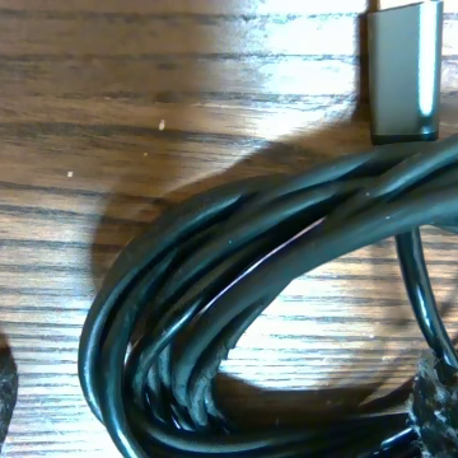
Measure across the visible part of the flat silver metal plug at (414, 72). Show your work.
True size ≈ 1.2 cm
Edges: (368, 72), (440, 72)
Size in the image = 440 - 368 = 72 px
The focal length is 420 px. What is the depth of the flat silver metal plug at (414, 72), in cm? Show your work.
Distance = focal length · true size / size in the image = 420 · 1.2 / 72 = 7.0 cm
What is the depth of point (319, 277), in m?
0.095
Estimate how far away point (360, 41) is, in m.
0.072
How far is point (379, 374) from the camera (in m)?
0.112
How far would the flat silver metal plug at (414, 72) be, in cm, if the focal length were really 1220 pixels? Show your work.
Distance = focal length · true size / size in the image = 1220 · 1.2 / 72 = 20.3 cm
